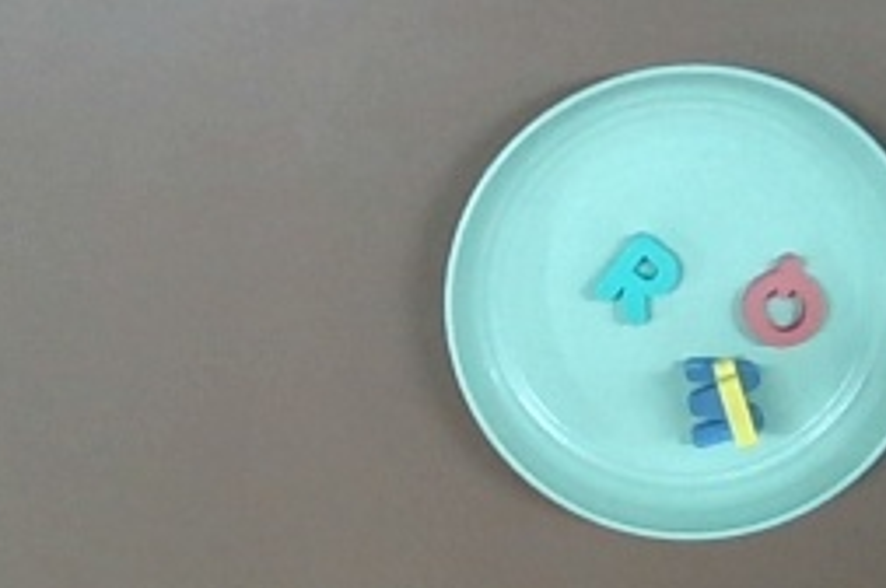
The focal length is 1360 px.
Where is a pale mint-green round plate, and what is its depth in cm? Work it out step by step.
Location: (733, 166)
Endpoints: (691, 68), (691, 537)
Size in pixels = 537 - 68 = 469 px
Physical size ≈ 19.7 cm
Depth = focal length × physical size / size in pixels = 1360 × 19.7 / 469 = 57.1 cm
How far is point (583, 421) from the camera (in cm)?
58.9
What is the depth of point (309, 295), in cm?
59.7
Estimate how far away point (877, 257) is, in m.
0.56
